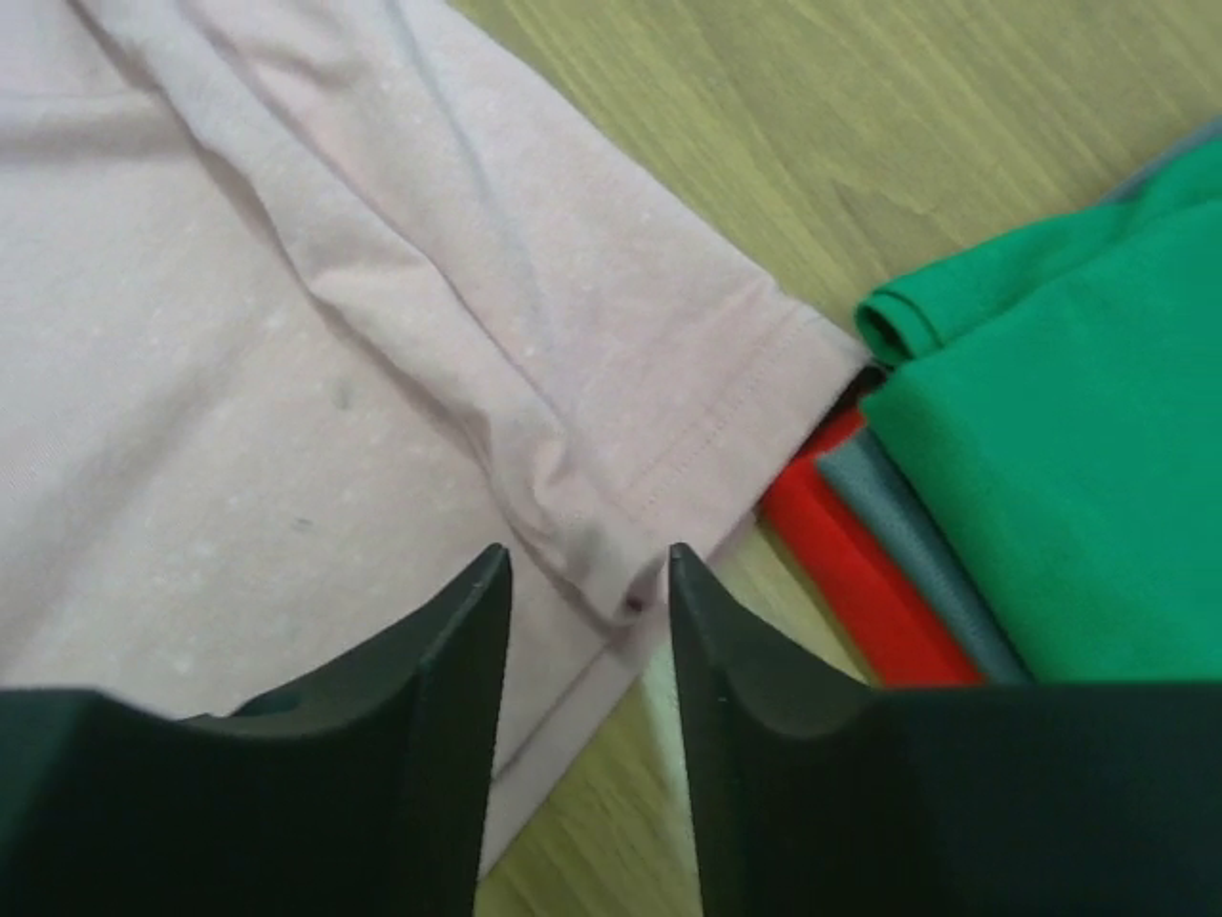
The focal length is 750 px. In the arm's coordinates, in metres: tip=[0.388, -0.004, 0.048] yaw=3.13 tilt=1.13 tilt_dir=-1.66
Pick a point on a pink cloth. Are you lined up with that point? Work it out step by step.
Pink cloth: pixel (354, 319)
Spot straight below the gripper: (572, 576)
Error right in the picture ~ -0.055 m
Error up in the picture ~ 0.064 m
Picture right, in the arm's axes = (cos(yaw), sin(yaw)) = (cos(3.13), sin(3.13)) = (-1.000, 0.012)
Picture up, in the arm's axes = (-sin(yaw), cos(yaw)) = (-0.012, -1.000)
Move = error right * picture right + error up * picture up = -0.055 * (-1.000, 0.012) + 0.064 * (-0.012, -1.000) = (0.054, -0.065) m
Goal = tip + move = (0.388, -0.004) + (0.054, -0.065) = (0.442, -0.069) m
Distance to move = sqrt(0.054**2 + (-0.065)**2) = 0.085 m
Lined up (within 0.02 m)? 0.085 >= 0.02, so no
